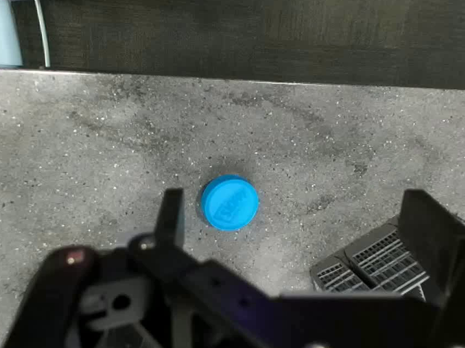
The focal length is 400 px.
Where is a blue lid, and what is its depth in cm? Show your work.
Location: (230, 202)
Edges: (202, 213), (256, 192)
Apparent size = √((256 - 202)² + (213 - 192)²) = 58 px
Real size ≈ 7.4 cm
Depth = focal length · real size / apparent size = 400 · 7.4 / 58 = 51.0 cm
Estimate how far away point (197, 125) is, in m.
0.494
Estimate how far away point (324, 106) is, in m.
0.533
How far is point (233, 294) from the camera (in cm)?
8.7
